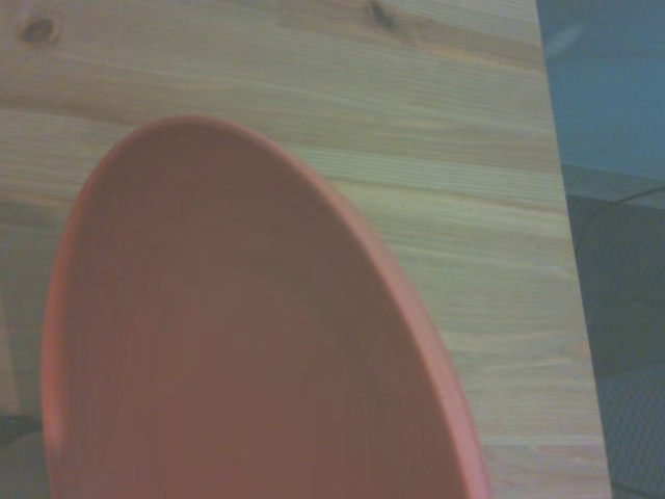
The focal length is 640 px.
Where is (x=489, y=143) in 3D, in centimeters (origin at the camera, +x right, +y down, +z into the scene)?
(9.5, -6.5, 38.3)

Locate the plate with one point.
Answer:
[239, 343]

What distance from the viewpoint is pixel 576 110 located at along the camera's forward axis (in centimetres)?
102.6

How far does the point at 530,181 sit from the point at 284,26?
170 millimetres

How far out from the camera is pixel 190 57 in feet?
1.129

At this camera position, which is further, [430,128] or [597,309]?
[597,309]

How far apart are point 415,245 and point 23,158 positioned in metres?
0.198

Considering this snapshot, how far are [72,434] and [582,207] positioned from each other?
1.242m

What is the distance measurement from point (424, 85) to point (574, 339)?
0.170 meters

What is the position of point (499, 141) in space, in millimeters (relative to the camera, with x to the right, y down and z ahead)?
(101, -67, 386)

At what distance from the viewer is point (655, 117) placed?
1.028 metres

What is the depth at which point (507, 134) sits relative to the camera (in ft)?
1.278

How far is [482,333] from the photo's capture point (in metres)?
0.338

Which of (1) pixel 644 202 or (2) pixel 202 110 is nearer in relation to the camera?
(2) pixel 202 110

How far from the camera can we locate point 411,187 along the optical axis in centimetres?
35.7

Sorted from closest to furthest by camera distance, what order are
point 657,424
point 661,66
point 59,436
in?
point 59,436 < point 661,66 < point 657,424

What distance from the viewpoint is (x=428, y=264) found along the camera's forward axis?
34.3 centimetres

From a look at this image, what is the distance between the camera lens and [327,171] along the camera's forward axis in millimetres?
345
